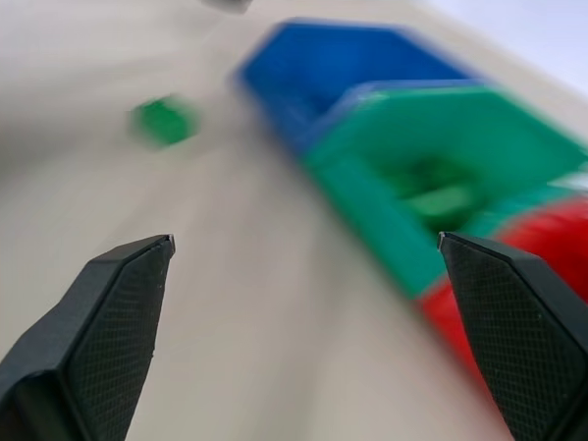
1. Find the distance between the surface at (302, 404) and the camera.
roughly 7.0 inches
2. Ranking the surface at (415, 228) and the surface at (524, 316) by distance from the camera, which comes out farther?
the surface at (415, 228)
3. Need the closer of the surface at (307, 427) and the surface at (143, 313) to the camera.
the surface at (143, 313)
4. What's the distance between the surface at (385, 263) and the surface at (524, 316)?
roughly 6.3 inches
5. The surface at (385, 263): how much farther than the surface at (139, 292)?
roughly 5.9 inches
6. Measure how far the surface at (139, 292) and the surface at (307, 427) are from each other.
roughly 4.9 inches
